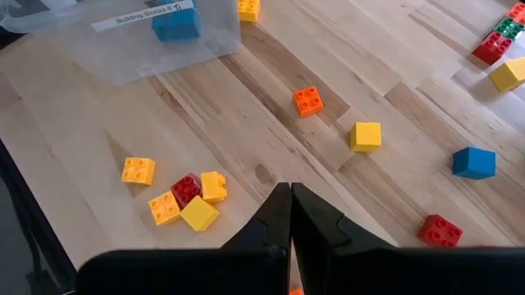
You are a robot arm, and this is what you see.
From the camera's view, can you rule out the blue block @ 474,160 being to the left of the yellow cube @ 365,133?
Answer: Yes.
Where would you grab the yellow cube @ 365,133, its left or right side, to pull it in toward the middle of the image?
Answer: Left.
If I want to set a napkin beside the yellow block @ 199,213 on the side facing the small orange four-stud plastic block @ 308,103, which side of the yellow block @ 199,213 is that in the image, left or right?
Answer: Right.
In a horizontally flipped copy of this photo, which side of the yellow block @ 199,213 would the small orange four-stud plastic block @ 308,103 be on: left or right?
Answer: Left.
